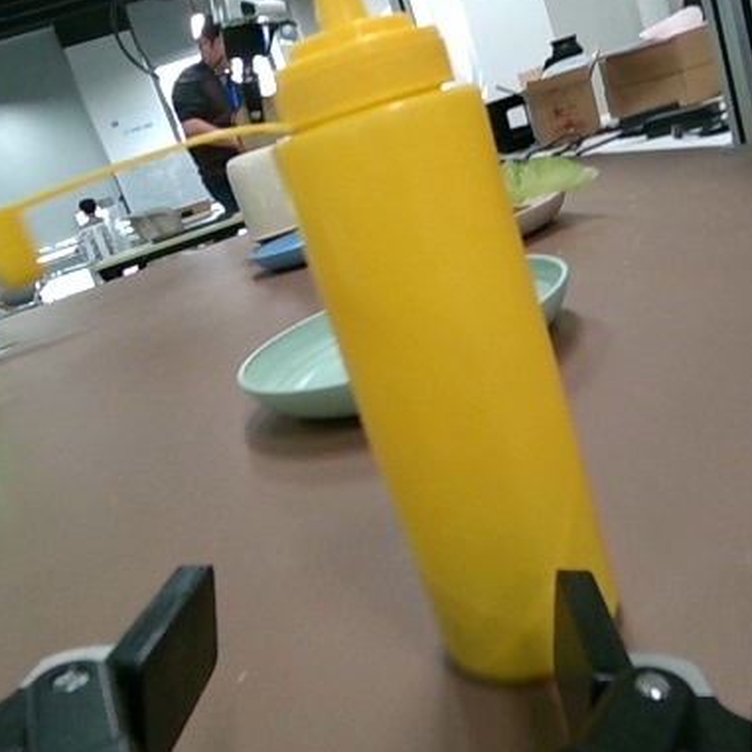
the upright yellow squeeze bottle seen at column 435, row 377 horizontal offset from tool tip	right: 10 millimetres
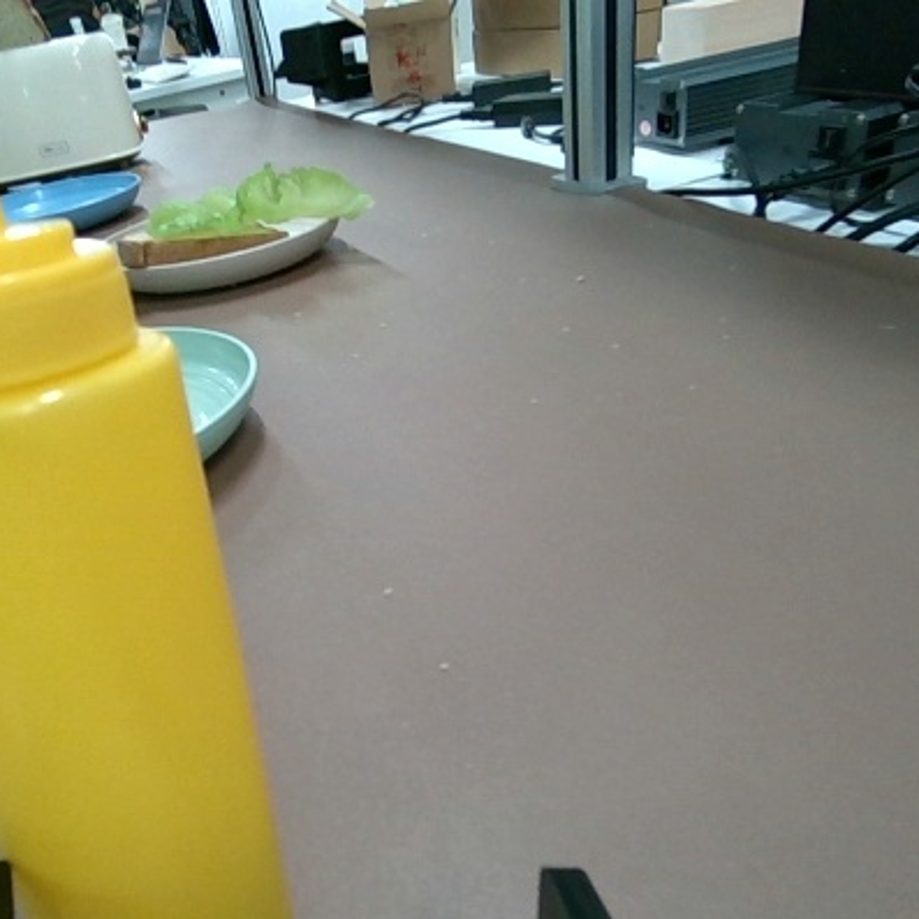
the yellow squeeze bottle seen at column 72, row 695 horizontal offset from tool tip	left: 23 millimetres
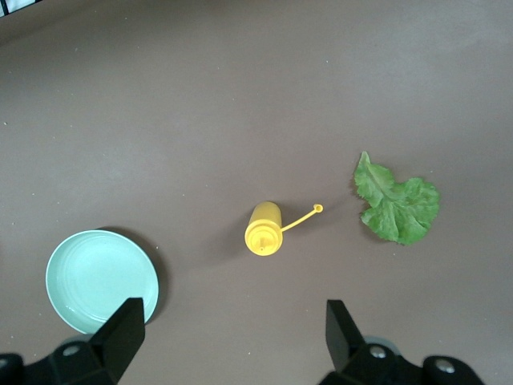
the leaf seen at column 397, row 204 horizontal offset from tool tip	right: 242 millimetres
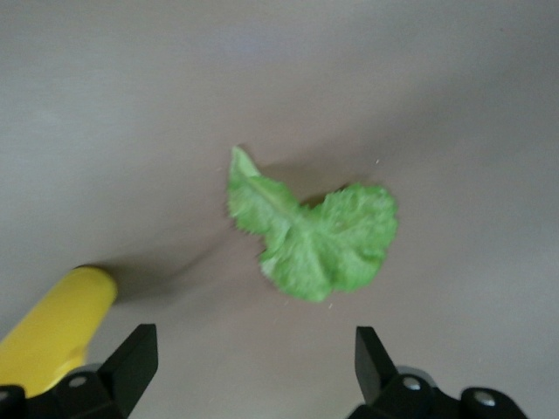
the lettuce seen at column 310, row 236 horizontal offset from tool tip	right: 37 millimetres
